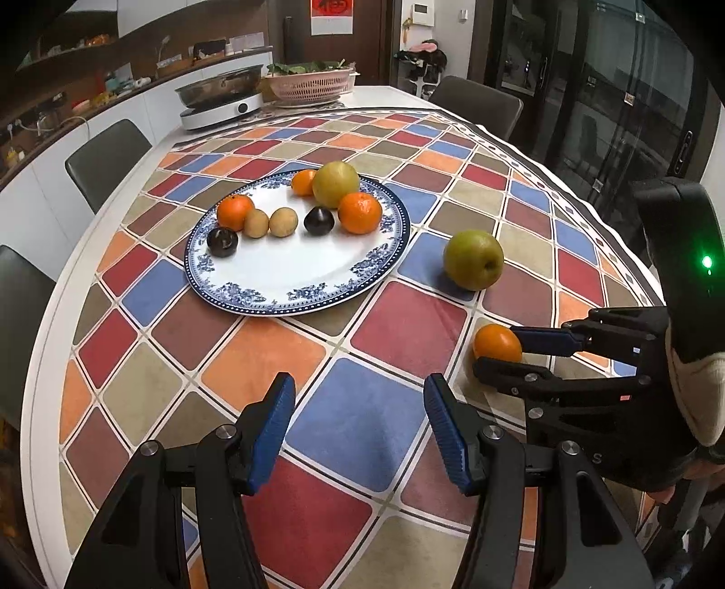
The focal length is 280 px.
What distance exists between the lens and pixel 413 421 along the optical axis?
15.7 cm

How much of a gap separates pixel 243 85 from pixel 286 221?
2.000ft

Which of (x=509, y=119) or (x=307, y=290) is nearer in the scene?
(x=307, y=290)

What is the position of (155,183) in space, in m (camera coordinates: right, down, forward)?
(-0.370, -0.226, 0.368)

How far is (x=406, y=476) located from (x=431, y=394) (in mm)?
66

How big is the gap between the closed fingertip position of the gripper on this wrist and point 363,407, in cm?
4.1

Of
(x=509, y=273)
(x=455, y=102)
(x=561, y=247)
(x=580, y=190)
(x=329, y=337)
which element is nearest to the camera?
(x=329, y=337)

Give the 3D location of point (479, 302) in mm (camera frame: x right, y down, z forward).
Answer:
(96, -4, 210)

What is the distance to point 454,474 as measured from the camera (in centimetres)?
7.2

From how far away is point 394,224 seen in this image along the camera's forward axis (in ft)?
0.81

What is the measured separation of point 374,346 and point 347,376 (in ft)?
0.09

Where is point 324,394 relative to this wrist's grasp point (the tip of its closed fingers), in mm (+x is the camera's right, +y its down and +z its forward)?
(-21, 19, 36)

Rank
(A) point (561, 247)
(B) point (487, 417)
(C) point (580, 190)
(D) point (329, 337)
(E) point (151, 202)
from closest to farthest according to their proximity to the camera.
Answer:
(B) point (487, 417), (D) point (329, 337), (A) point (561, 247), (E) point (151, 202), (C) point (580, 190)

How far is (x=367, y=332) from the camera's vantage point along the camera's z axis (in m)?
0.19

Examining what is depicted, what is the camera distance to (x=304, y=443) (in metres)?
0.15

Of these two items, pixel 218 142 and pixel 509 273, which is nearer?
pixel 509 273

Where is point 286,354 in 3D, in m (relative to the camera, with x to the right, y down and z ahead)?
(-0.049, 0.032, 0.183)

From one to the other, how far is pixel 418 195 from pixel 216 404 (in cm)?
29.5

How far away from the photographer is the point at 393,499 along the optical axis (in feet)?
0.42

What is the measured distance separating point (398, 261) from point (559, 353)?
0.14 m

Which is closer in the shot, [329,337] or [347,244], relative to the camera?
[329,337]

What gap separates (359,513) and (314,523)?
2.6 centimetres

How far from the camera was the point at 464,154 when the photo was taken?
40.4 cm

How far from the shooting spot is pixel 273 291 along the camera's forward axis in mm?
204

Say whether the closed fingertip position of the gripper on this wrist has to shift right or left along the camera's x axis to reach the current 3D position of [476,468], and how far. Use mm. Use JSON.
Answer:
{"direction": "right", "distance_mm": 33}

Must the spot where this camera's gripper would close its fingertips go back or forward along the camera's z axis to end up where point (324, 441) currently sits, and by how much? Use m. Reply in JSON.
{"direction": "forward", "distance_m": 0.018}

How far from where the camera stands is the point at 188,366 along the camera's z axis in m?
0.17
